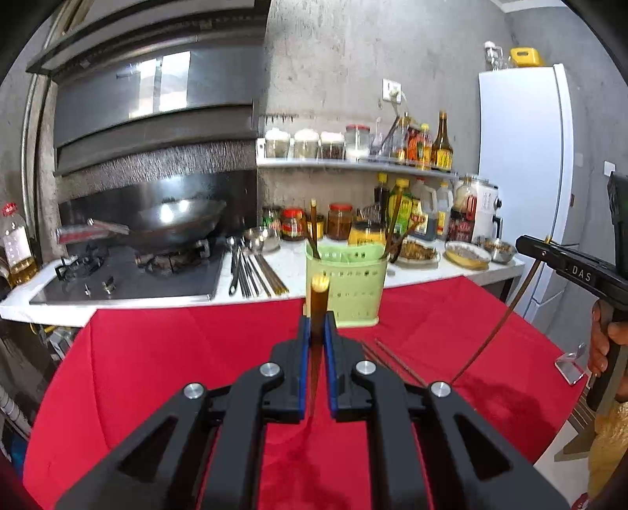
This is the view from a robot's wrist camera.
What depth does the camera see the surface at [315, 128] at? (Unit: cm) Just the number. -> 77
Distance from camera: which is greater, the surface at [148, 311] or the surface at [352, 95]? -> surface at [352, 95]
Could you estimate how far the surface at [148, 202] is from the camera? (Unit: cm) Just the number. -> 72
Which is the more distant of the surface at [339, 119] and the surface at [230, 336]? -> surface at [339, 119]
In three-dimensional space, how far apart are the surface at [135, 174] and the surface at [352, 95]? (Unit: cm) Just the number. -> 86
